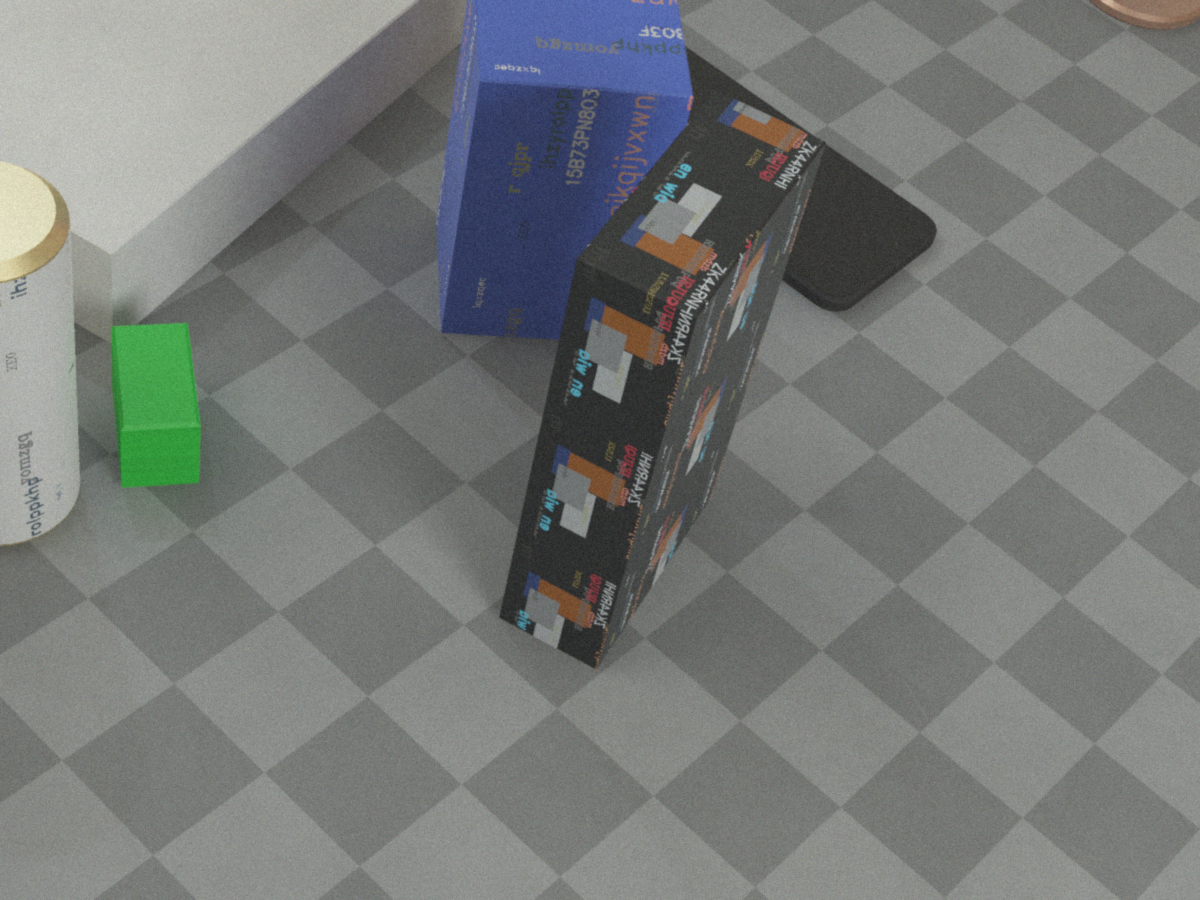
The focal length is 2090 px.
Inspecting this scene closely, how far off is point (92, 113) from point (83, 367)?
0.097m

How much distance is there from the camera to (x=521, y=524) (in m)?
0.684

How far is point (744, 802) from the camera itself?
27.25 inches

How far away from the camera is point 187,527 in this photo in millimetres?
728

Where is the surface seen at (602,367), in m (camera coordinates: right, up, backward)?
(0.001, 0.024, -0.617)

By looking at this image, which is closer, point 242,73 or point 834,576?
point 834,576

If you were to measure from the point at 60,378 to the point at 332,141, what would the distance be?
0.226m

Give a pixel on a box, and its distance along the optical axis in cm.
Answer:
(548, 148), 73.8 cm

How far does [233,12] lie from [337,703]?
30.2 cm

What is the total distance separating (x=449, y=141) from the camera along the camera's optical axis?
80.7cm

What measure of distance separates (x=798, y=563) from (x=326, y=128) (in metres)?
0.263

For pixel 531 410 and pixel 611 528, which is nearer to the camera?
pixel 611 528

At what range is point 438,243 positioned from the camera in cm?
83.3

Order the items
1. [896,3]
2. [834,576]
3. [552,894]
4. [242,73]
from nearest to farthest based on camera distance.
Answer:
[552,894], [834,576], [242,73], [896,3]

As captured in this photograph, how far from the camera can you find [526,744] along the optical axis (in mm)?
693

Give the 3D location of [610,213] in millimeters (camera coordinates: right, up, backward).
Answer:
(4, 86, -765)

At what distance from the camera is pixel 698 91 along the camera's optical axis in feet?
3.001

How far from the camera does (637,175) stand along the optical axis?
751mm
